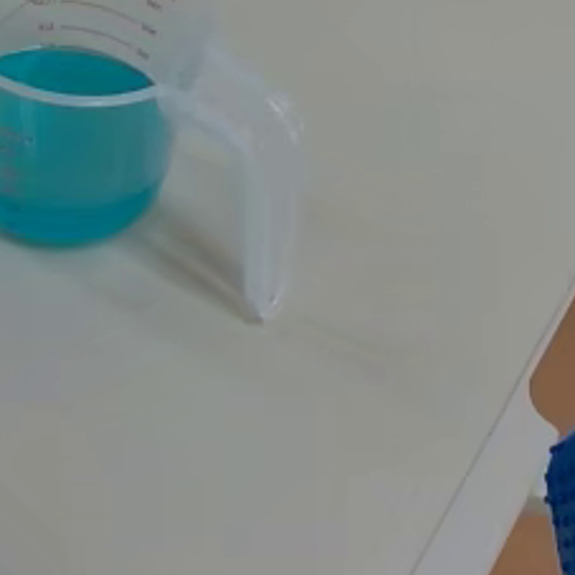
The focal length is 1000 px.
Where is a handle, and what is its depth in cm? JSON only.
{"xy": [231, 107], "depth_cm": 30.3}
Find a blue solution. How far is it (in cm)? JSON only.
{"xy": [62, 176], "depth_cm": 31.6}
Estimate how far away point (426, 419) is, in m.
0.347
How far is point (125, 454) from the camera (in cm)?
32.3
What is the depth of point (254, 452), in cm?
33.1
